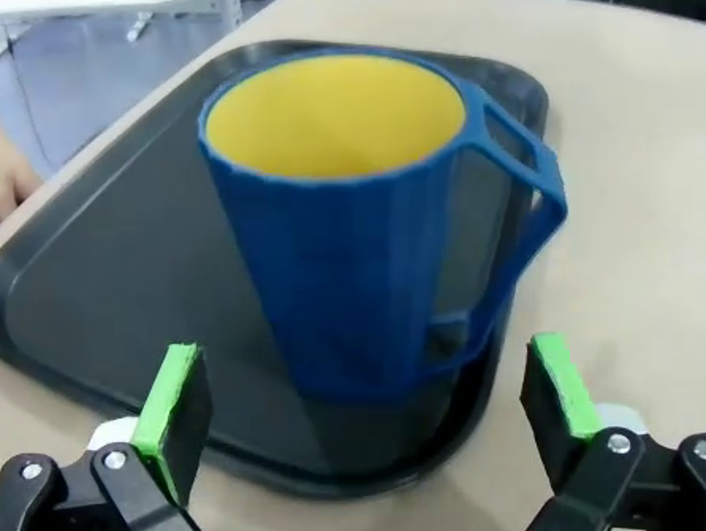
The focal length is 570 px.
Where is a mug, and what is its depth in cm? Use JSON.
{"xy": [330, 146], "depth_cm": 20.2}
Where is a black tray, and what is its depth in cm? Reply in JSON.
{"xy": [102, 281], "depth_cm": 27.3}
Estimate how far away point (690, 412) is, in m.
0.202
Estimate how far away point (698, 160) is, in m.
0.339
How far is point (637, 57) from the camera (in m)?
0.465
